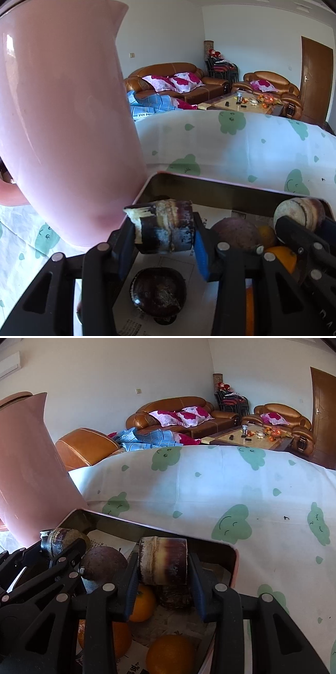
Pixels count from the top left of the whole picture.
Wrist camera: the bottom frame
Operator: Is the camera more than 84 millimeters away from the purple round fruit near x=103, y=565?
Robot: Yes.
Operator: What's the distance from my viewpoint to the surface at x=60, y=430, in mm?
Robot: 1595 millimeters.
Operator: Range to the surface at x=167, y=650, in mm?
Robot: 72 millimeters.
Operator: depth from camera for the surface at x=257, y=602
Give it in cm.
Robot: 6.1 centimeters.
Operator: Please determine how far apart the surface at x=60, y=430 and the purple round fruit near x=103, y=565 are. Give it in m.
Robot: 2.291 meters.
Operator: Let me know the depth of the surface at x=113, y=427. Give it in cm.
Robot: 214.7 centimeters.
